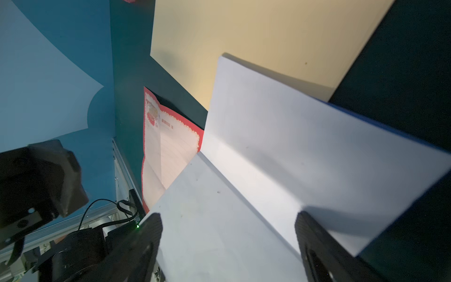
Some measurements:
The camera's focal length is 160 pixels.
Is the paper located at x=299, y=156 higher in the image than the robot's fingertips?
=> Yes.
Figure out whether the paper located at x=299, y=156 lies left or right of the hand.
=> Right.
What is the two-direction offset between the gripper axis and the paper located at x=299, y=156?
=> Right 4.2 cm, up 3.5 cm.
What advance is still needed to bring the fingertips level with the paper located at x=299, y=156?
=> 1.4 cm.
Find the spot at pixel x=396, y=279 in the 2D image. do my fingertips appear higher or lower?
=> Higher.
